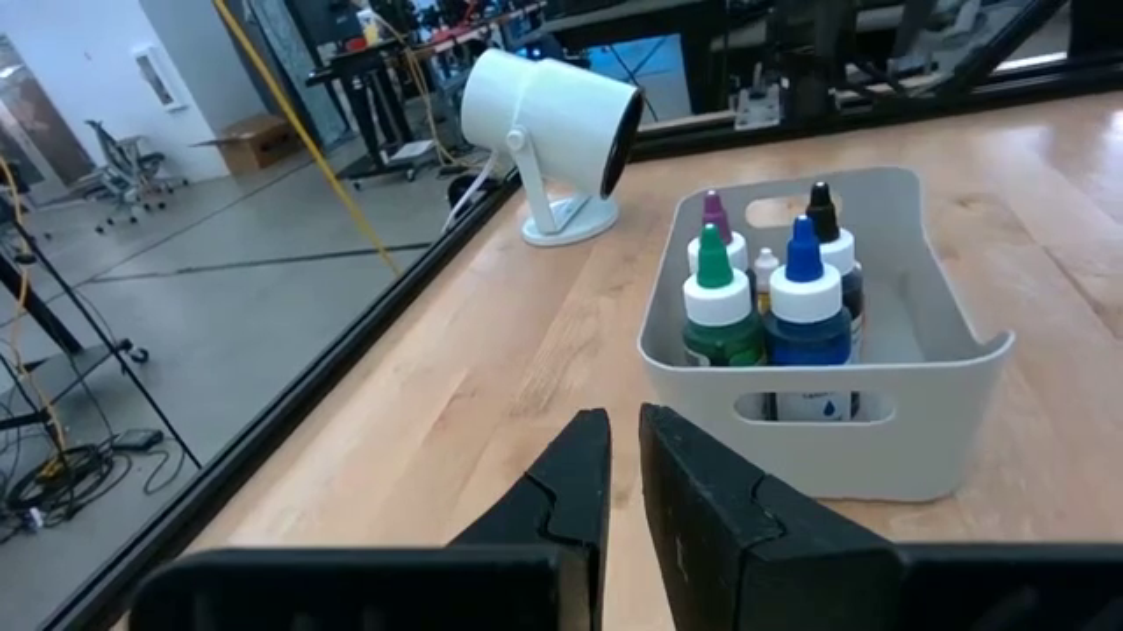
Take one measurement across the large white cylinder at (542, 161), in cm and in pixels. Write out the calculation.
Actual size ≈ 17.4 cm
Endpoints: (529, 242), (559, 62)
Size in pixels = √((559 − 529)² + (242 − 62)²) = 182 px
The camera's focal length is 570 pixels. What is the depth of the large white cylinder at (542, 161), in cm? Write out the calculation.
Distance from the camera = focal length × actual size / size in pixels = 570 × 17.4 / 182 = 54.5 cm
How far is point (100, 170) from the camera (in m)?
4.860
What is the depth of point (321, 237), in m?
3.495
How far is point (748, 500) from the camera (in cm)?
6.6
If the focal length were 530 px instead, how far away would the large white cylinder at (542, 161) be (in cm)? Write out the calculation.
Distance from the camera = focal length × actual size / size in pixels = 530 × 17.4 / 182 = 50.7 cm
